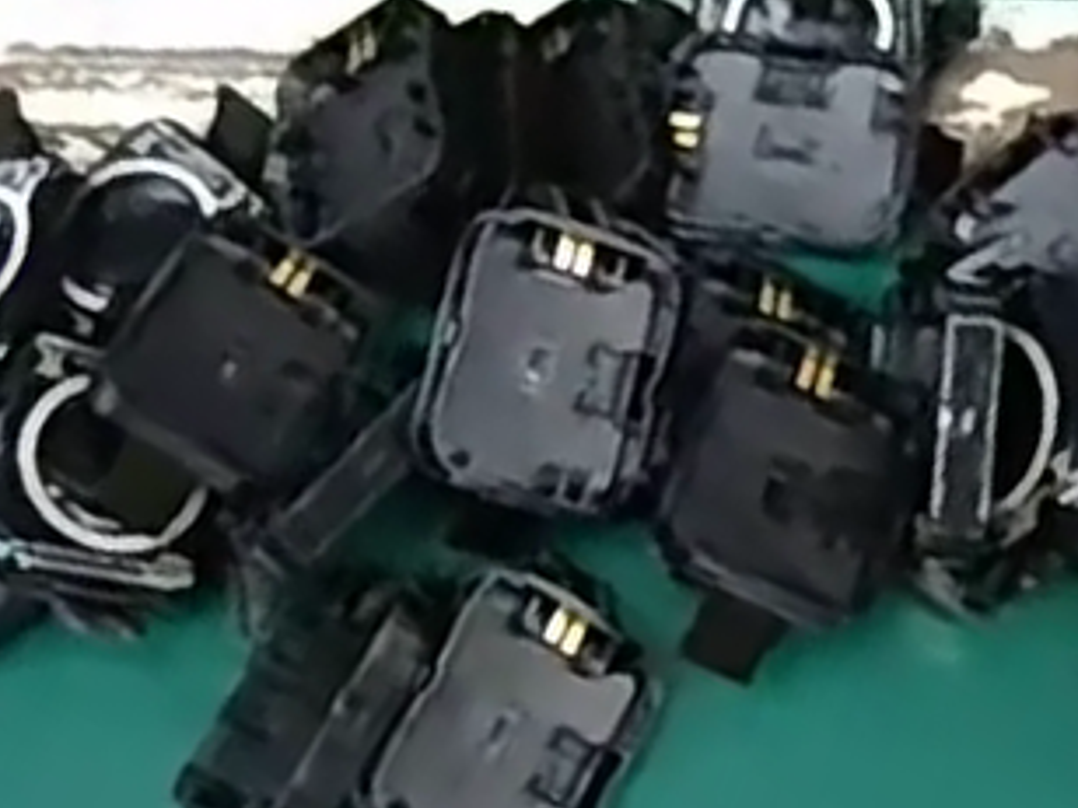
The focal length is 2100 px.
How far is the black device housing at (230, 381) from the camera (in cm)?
32.2
